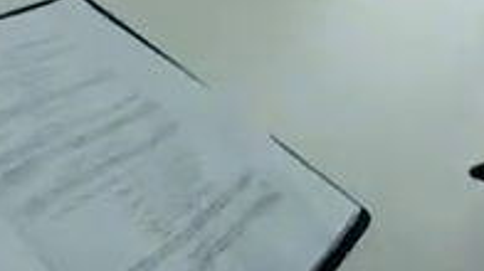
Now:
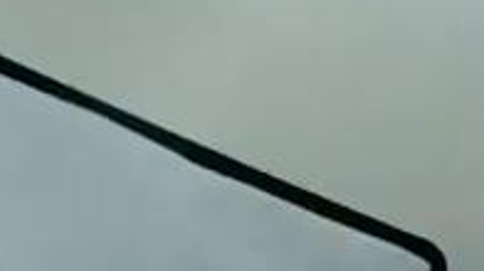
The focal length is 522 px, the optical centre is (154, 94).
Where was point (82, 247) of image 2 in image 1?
[227, 155]
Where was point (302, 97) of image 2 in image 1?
[327, 136]
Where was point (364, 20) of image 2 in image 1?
[370, 113]
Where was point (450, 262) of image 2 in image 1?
[376, 220]
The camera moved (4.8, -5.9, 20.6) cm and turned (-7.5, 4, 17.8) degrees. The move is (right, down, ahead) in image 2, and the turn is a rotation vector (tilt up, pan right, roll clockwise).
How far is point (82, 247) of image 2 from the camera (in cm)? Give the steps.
Same point in image 1: (227, 155)
Lens distortion: too large to triangulate
Estimated depth ≈ 13.8 cm
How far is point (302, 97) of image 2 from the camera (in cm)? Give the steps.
Same point in image 1: (327, 136)
Lens distortion: too large to triangulate
Estimated depth ≈ 19.6 cm
